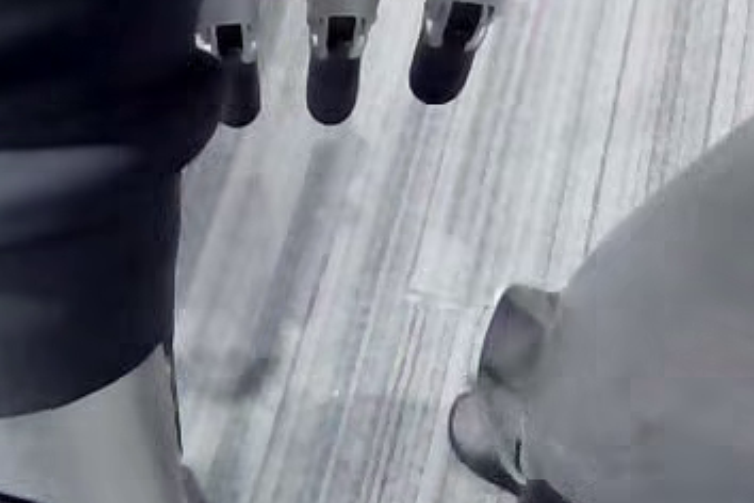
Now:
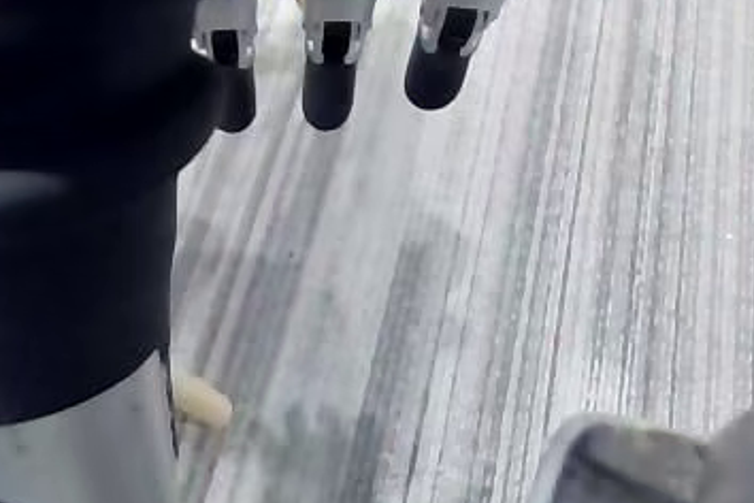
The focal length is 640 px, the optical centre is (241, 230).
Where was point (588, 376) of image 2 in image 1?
[439, 244]
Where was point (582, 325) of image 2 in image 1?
[440, 209]
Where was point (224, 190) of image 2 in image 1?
hidden
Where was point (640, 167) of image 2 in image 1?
[497, 97]
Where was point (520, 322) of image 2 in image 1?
[399, 206]
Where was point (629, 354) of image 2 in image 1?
[468, 231]
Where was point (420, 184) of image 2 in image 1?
hidden
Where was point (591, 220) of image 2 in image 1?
[457, 134]
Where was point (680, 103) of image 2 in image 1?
[532, 51]
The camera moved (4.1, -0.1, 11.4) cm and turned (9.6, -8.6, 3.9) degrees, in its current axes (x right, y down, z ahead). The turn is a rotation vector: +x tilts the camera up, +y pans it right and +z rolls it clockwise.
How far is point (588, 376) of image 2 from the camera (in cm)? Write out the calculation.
Same point in image 1: (439, 244)
Lens distortion: small
Without the rotation = (439, 244) rotated by (-9.6, 8.6, -3.9) degrees = (559, 339)
Parallax in y = 339 - 376 = -37 px
Pixels from centre = 339 - 230 = 109 px
Depth = (focal length * move down - pixels from centre * move ahead) / parallax = (640 * (-0.1) - 109 * 11.4) / (-37) = (-64 - 1242.6) / (-37) = -1306.6 / (-37) = 35.3 cm
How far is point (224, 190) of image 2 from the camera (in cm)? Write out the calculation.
Same point in image 1: hidden, so can't triangulate
Depth by eye: about 56.3 cm
